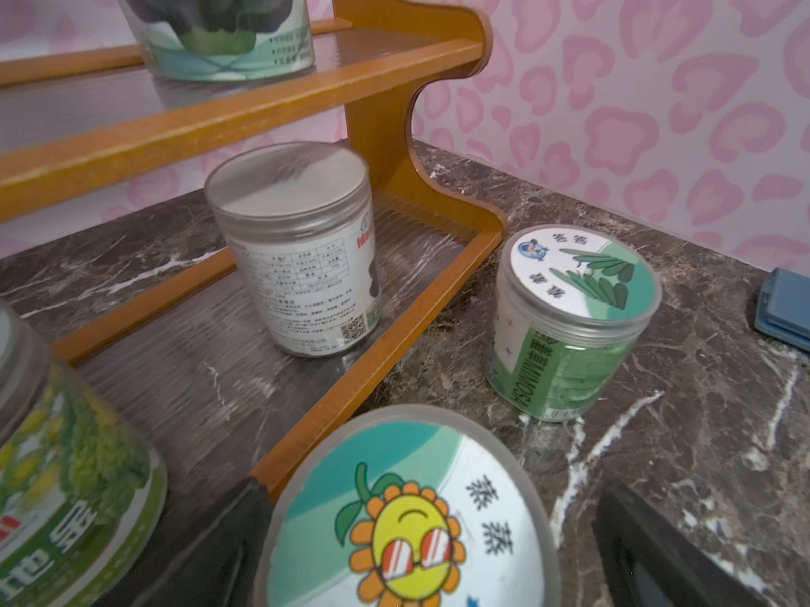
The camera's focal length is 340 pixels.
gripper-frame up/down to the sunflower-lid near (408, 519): down: 0.009 meters
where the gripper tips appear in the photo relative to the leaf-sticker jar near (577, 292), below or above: below
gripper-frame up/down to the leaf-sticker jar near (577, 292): up: 0.016 meters
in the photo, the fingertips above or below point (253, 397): below
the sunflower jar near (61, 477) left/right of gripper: left
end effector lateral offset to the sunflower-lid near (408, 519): left: 0.006 meters
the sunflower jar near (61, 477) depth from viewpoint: 0.114 meters
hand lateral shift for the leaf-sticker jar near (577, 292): right: 0.074 meters
